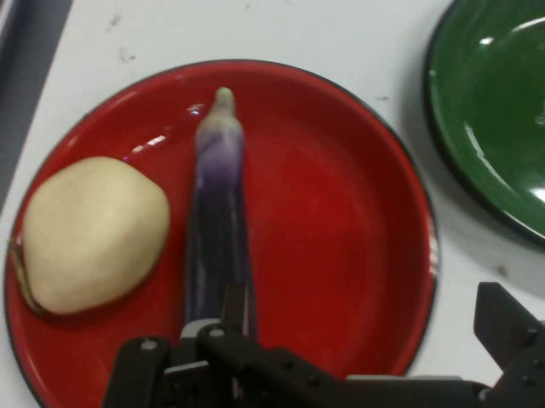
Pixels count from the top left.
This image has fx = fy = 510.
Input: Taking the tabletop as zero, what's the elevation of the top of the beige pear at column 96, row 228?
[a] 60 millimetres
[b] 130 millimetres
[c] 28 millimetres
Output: a
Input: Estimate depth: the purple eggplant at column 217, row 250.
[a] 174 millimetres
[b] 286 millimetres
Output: b
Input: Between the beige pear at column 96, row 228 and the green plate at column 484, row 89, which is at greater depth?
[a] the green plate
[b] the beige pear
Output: a
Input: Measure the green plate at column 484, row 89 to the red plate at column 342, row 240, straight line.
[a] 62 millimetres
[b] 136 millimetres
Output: b
